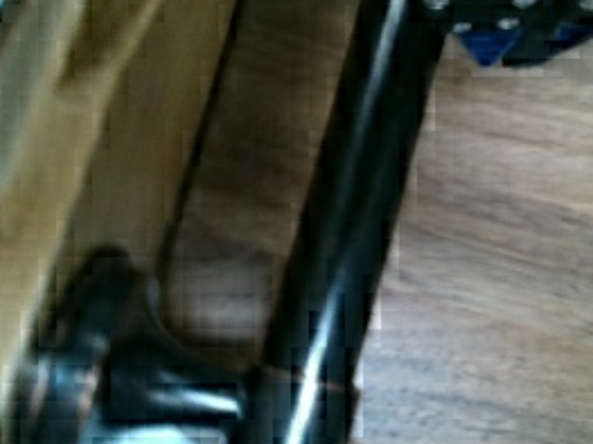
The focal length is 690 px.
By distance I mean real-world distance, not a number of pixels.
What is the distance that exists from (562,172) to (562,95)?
1.04 inches

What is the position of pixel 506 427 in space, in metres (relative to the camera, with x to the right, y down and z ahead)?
(0.065, 0.064, 0.212)

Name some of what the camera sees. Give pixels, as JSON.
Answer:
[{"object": "handle", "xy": [339, 262]}]

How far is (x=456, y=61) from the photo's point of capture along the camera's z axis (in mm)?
229

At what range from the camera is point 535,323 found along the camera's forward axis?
8.54 inches

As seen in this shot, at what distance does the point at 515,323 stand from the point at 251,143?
103mm

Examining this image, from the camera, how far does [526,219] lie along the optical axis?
222 mm

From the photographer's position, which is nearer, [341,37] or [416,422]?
[416,422]

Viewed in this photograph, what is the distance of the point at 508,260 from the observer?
22.0 cm

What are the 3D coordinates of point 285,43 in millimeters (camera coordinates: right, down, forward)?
(-4, -59, 232)

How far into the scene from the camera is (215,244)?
0.729 ft

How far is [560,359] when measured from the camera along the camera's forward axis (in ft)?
0.71

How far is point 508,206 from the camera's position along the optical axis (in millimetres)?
222

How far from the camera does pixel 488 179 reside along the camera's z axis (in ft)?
0.73

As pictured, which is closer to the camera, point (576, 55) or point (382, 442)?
point (382, 442)

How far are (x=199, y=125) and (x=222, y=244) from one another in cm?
3.8
